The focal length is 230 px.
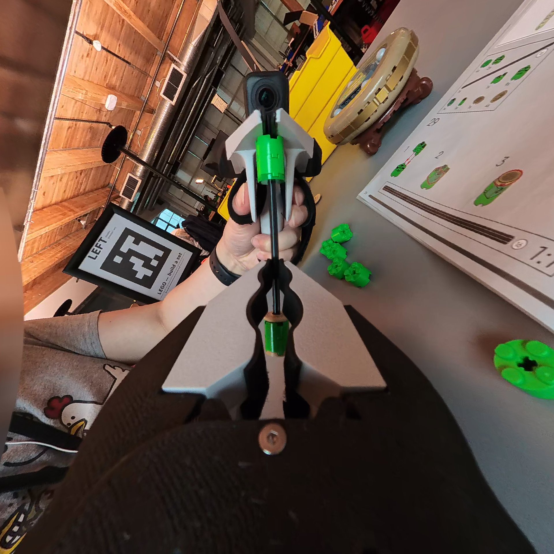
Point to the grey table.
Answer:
[389,329]

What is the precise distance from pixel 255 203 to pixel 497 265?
0.129 m

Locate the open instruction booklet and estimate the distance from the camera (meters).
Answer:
(479,150), 0.138 meters

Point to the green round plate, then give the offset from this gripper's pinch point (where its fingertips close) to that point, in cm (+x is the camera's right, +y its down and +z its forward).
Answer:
(524, 370), offset (8.2, 4.3, -7.8)

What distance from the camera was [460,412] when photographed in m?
0.090

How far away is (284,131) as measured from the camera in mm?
119

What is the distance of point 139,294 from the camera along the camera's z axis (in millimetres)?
751

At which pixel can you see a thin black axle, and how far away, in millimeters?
(274, 228), 133 millimeters

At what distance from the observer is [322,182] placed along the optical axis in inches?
13.35

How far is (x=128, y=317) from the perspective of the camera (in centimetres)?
36.8

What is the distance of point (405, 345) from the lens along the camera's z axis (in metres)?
0.120

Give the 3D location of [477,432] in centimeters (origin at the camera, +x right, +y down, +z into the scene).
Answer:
(7.2, 5.6, 8.3)

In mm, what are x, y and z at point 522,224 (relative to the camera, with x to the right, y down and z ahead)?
(97, -21, 92)

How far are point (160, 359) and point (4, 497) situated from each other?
310 millimetres

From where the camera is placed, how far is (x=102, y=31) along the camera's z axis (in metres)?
3.657

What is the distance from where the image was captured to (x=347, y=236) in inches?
8.12

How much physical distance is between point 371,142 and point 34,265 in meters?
6.868

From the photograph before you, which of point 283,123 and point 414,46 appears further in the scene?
point 414,46

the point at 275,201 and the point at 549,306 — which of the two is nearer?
the point at 549,306

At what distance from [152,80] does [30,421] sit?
6.896m

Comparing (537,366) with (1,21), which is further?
(1,21)
